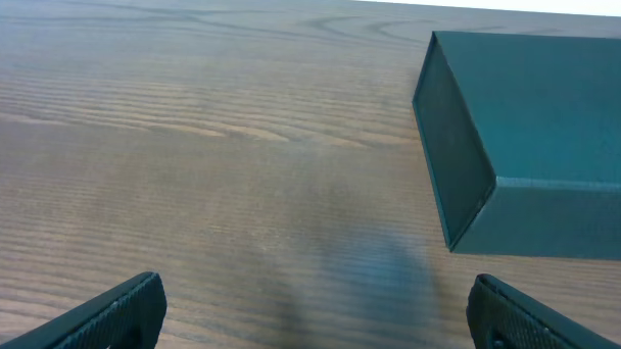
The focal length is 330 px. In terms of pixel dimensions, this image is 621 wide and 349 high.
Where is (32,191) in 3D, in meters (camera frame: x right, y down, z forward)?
(-0.229, 0.014, 0.273)

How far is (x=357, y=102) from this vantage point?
0.360 meters

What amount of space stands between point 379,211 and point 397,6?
414 mm

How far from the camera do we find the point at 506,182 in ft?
0.603

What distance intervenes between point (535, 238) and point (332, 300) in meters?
0.145

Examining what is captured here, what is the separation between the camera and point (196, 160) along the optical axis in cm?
29.9

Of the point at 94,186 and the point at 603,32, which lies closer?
the point at 94,186

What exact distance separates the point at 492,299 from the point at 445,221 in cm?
17.9

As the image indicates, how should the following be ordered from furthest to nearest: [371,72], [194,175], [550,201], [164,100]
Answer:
[371,72], [164,100], [194,175], [550,201]

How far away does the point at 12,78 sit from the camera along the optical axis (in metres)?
0.379

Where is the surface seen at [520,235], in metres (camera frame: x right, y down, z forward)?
(0.142, 0.041, 0.221)

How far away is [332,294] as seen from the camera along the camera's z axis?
0.221 m

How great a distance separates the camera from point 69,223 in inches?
9.95

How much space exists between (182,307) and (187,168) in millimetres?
123

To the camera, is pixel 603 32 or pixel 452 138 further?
pixel 603 32

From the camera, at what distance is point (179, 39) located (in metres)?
0.446

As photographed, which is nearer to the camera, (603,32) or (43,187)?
(43,187)

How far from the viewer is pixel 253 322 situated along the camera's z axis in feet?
0.681

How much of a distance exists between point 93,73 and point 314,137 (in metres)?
0.278

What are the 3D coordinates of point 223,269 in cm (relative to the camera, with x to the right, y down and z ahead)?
(-6.0, 6.6, 23.0)

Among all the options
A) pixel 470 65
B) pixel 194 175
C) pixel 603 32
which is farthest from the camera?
pixel 603 32

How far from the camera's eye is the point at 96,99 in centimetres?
35.5

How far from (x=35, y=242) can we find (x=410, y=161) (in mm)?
305
